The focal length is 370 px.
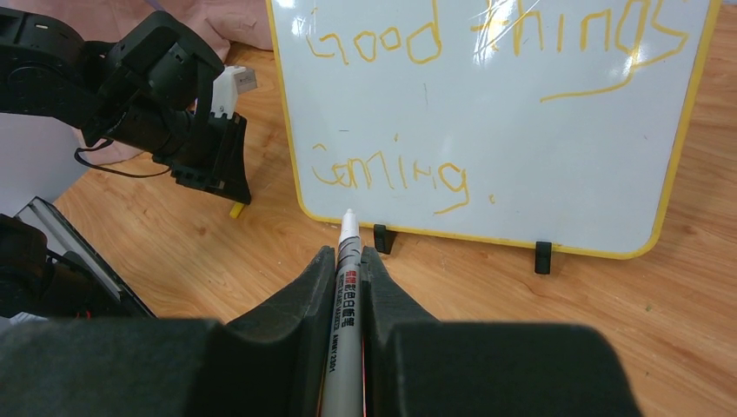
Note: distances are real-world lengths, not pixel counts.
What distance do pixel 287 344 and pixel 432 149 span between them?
0.308 meters

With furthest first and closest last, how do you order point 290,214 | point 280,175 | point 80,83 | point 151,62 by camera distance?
point 280,175 > point 290,214 > point 151,62 > point 80,83

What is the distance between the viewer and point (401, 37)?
0.318 m

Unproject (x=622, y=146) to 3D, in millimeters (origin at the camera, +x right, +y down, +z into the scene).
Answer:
(197, -46, 282)

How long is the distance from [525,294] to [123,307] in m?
0.481

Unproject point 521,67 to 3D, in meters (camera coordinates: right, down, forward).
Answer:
(0.122, -0.108, 0.289)

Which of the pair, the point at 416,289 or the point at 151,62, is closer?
the point at 151,62

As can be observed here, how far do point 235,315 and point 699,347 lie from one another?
17.04 inches

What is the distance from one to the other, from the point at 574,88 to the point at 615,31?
0.140ft

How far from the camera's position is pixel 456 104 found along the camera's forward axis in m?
0.321

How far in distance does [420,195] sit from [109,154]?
0.593 meters

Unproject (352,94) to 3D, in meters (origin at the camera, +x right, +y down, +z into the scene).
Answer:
(-0.012, -0.107, 0.358)

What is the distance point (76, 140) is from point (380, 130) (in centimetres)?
65.0

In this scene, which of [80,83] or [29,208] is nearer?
[80,83]

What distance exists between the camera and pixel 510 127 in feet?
1.017

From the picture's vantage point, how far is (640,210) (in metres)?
0.294

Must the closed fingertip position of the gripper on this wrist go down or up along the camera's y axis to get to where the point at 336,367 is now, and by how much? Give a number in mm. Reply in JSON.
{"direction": "down", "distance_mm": 20}

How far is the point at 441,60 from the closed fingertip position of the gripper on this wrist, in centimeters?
22.7

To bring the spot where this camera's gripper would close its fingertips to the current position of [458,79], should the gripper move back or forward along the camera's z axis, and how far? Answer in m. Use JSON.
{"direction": "forward", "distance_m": 0.163}

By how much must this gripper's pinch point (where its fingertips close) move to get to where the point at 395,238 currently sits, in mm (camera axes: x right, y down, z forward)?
(41, 17, 271)

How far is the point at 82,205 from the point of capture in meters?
0.626

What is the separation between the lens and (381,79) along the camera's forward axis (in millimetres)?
340

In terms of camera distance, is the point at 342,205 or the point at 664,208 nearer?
the point at 664,208

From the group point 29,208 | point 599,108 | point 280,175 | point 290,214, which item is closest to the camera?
point 599,108

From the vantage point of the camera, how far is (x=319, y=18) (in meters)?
0.342

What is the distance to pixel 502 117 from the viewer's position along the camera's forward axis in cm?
31.0

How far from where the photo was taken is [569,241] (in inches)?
12.86
